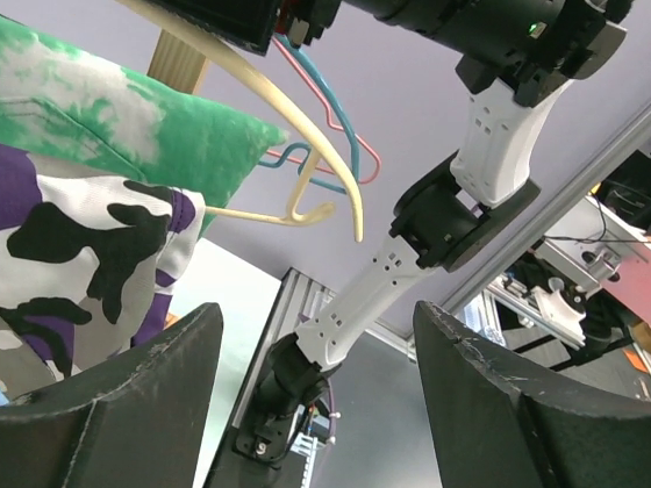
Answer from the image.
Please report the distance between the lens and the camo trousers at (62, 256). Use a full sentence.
From the look of it, the camo trousers at (62, 256) are 23.5 centimeters from the camera.
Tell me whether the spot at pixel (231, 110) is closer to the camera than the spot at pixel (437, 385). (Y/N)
N
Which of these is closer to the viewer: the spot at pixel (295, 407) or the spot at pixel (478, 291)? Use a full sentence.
Out of the spot at pixel (295, 407) and the spot at pixel (478, 291), closest to the camera is the spot at pixel (295, 407).
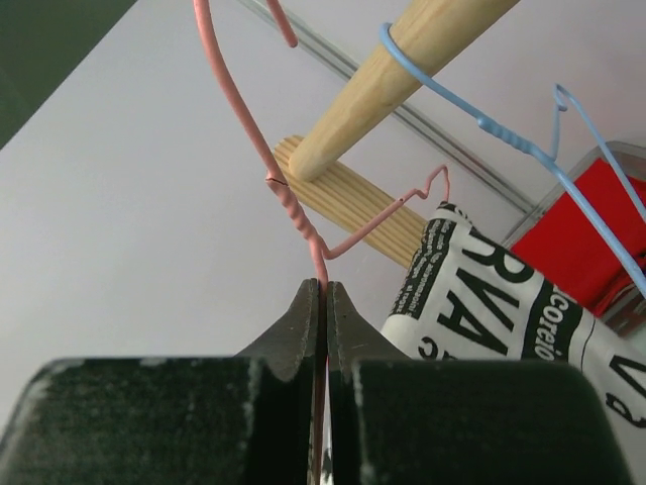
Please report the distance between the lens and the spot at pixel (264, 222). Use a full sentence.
From the look of it, the spot at pixel (264, 222) is 72.7 centimeters from the camera.
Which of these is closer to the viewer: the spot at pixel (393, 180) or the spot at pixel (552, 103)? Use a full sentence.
Out of the spot at pixel (393, 180) and the spot at pixel (552, 103), closest to the camera is the spot at pixel (552, 103).
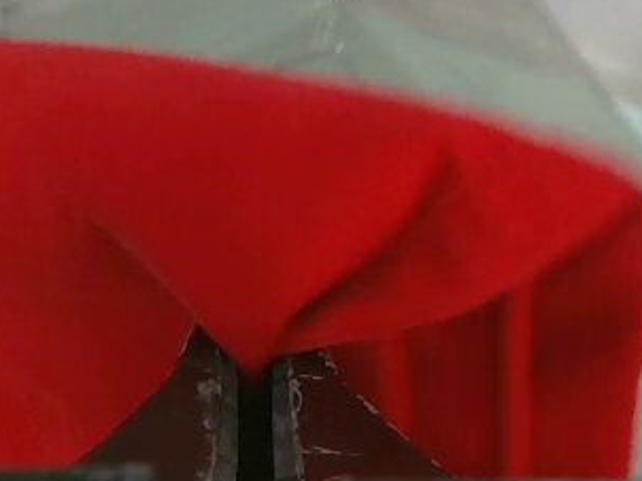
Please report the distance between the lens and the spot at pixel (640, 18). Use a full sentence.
From the look of it, the spot at pixel (640, 18) is 54.5 centimeters from the camera.
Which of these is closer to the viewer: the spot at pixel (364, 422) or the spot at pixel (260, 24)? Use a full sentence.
Out of the spot at pixel (364, 422) and the spot at pixel (260, 24), closest to the camera is the spot at pixel (364, 422).
